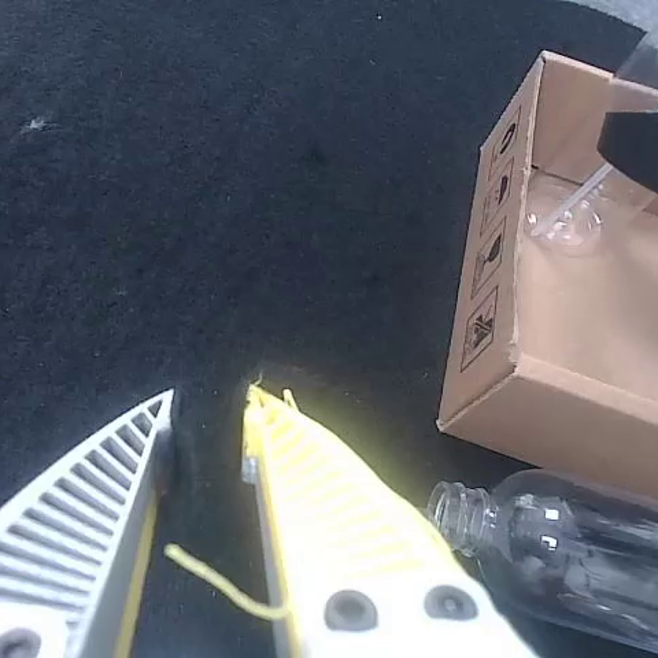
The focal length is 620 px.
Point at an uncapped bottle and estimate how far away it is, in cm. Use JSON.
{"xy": [569, 550], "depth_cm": 17.1}
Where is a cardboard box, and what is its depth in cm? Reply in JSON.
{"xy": [507, 303], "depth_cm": 19.6}
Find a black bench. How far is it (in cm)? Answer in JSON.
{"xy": [29, 206], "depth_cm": 24.3}
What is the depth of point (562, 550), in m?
0.17
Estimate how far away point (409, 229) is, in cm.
26.3
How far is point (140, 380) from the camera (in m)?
0.21
